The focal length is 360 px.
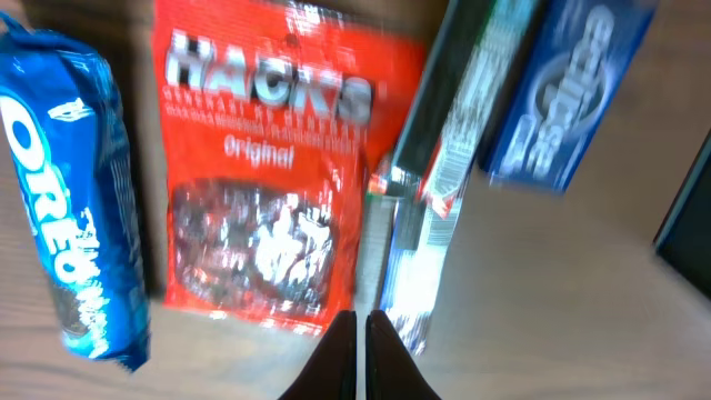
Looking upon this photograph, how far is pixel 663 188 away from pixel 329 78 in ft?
0.57

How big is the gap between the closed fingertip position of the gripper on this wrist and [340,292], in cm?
9.1

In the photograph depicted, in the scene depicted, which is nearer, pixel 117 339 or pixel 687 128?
pixel 687 128

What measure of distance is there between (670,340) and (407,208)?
20.2cm

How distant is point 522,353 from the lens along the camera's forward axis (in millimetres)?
241

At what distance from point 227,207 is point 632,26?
6.90 inches

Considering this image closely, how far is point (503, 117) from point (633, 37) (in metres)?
0.05

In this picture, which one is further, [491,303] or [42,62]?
[491,303]

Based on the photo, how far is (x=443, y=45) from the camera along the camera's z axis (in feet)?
0.44

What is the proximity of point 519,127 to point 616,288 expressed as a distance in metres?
0.13

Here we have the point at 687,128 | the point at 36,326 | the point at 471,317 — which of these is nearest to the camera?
the point at 687,128

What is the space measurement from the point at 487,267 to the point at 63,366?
1.061ft

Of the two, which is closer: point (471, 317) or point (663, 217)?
point (663, 217)

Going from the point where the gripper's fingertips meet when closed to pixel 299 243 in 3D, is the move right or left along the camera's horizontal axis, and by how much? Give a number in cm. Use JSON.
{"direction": "left", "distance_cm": 2.6}

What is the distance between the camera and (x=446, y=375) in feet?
0.84

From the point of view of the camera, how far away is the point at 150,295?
23.6 centimetres

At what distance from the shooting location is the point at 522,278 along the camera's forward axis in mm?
211

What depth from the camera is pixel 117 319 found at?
7.73 inches

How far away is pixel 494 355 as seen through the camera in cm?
24.3

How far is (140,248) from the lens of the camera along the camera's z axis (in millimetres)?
201

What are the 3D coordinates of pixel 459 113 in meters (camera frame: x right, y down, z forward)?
(0.039, -0.033, 0.139)

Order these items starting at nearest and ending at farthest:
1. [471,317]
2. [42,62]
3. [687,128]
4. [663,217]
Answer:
[42,62] < [687,128] < [663,217] < [471,317]

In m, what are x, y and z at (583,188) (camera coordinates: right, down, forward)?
(0.115, -0.006, 0.183)

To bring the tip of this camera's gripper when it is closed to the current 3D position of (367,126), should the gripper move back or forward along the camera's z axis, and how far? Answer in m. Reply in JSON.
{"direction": "forward", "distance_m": 0.058}

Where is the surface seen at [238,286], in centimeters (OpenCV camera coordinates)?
(-6.1, 4.3, 18.3)

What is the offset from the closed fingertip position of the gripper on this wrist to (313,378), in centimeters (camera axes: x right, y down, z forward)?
(-0.6, -0.4, -3.5)

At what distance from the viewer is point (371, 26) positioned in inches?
6.04
